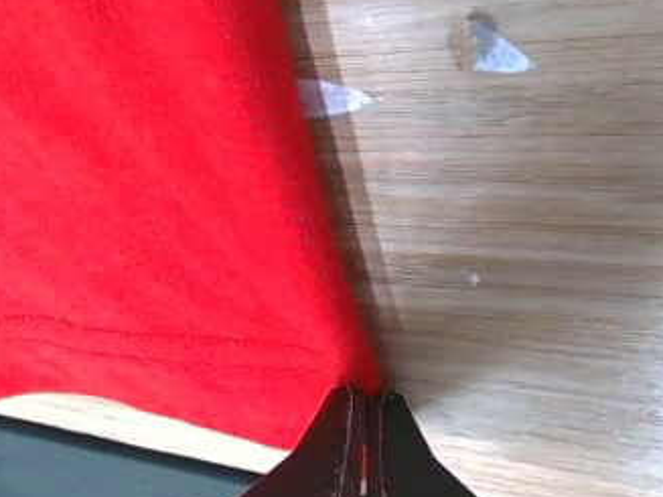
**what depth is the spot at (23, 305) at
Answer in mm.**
~179 mm

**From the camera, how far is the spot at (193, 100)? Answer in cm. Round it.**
~12 cm

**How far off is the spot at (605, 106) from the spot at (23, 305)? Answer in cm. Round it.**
~13 cm

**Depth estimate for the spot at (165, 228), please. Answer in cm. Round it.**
~14 cm

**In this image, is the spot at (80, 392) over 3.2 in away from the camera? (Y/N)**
Y

